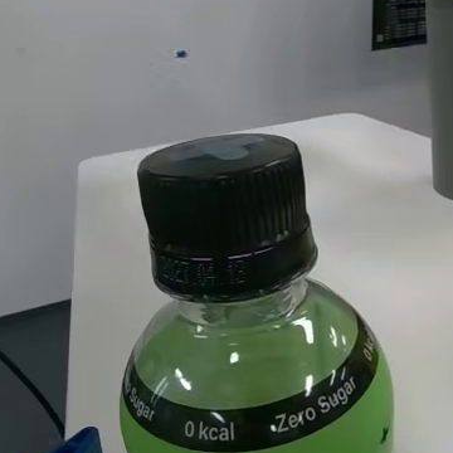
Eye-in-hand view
Query: What's the grasp width for the black cap (mm)? Roughly is fine. Tell me briefly.
Result: My estimate is 28 millimetres.
Query: I want to know how far the black cap is from the camera. Measure in mm. Roughly is fine. Tell me briefly.
Result: It's 81 millimetres away.
